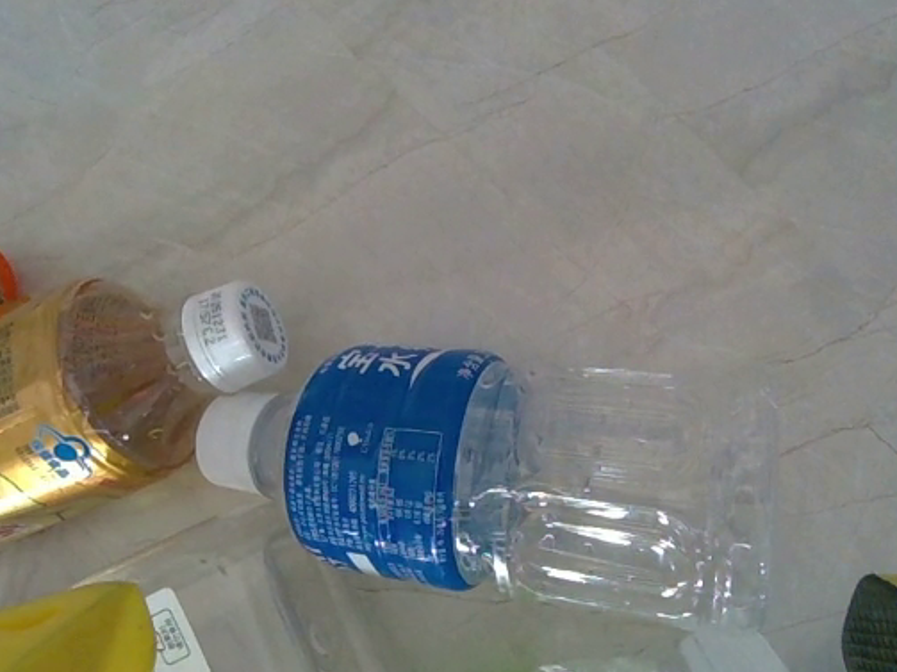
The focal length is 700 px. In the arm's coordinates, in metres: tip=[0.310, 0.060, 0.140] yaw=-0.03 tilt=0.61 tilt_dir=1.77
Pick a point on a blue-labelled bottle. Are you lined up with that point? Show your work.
Blue-labelled bottle: pixel (496, 483)
Where the gripper would land if it went straight down: (546, 543)
Error right in the picture ≈ -0.011 m
Error up in the picture ≈ 0.014 m
Picture right, in the arm's axes = (cos(yaw), sin(yaw)) = (cos(-0.03), sin(-0.03)) = (1.000, -0.030)
Picture up, in the arm's axes = (-sin(yaw), cos(yaw)) = (0.030, 1.000)
Move = error right * picture right + error up * picture up = -0.011 * (1.000, -0.030) + 0.014 * (0.030, 1.000) = (-0.011, 0.014) m
New position = tip + move = (0.310, 0.060) + (-0.011, 0.014) = (0.299, 0.074) m
Length of the move = sqrt((-0.011)^2 + 0.014^2) = 0.018 m
Lined up (within 0.02 m)? 0.018 < 0.02, so yes
